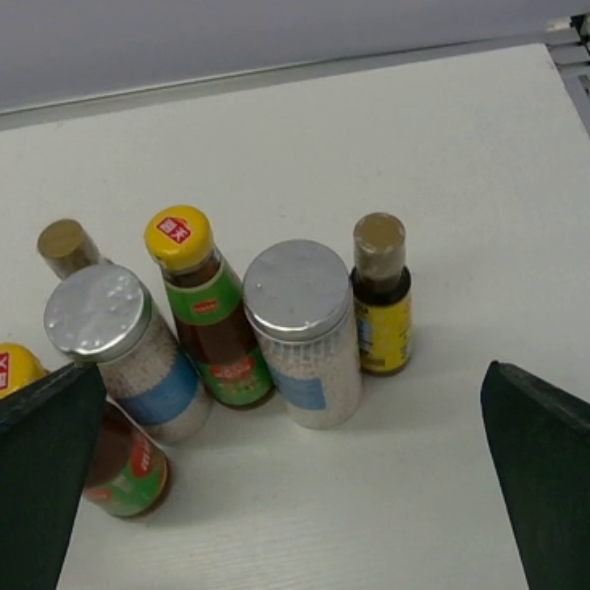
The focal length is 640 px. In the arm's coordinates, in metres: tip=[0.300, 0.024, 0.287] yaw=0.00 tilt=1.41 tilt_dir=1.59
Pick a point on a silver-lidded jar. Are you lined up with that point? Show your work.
Silver-lidded jar: pixel (299, 300)
Spot straight below the gripper: (352, 563)
Gap right in the image ≈ -0.014 m
Gap up in the image ≈ 0.106 m
Image right, in the arm's axes = (cos(yaw), sin(yaw)) = (cos(0.00), sin(0.00)) = (1.000, 0.000)
Image up, in the arm's axes = (-sin(yaw), cos(yaw)) = (0.000, 1.000)
Move = gap right × image right + gap up × image up = -0.014 × (1.000, 0.000) + 0.106 × (0.000, 1.000) = (-0.014, 0.106) m
Target = tip + move = (0.300, 0.024) + (-0.014, 0.106) = (0.286, 0.130) m
Length of the move = √((-0.014)² + 0.106²) = 0.107 m
Lined up (within 0.02 m)? 0.107 ≥ 0.02, so no
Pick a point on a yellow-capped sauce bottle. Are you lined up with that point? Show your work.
Yellow-capped sauce bottle: pixel (129, 469)
Spot straight below the gripper: (352, 563)
Gap right in the image ≈ -0.123 m
Gap up in the image ≈ 0.043 m
Image right, in the arm's axes = (cos(yaw), sin(yaw)) = (cos(0.00), sin(0.00)) = (1.000, 0.000)
Image up, in the arm's axes = (-sin(yaw), cos(yaw)) = (0.000, 1.000)
Move = gap right × image right + gap up × image up = -0.123 × (1.000, 0.000) + 0.043 × (0.000, 1.000) = (-0.123, 0.043) m
Target = tip + move = (0.300, 0.024) + (-0.123, 0.043) = (0.177, 0.067) m
Length of the move = √((-0.123)² + 0.043²) = 0.130 m
Lined up (within 0.02 m)? 0.130 ≥ 0.02, so no
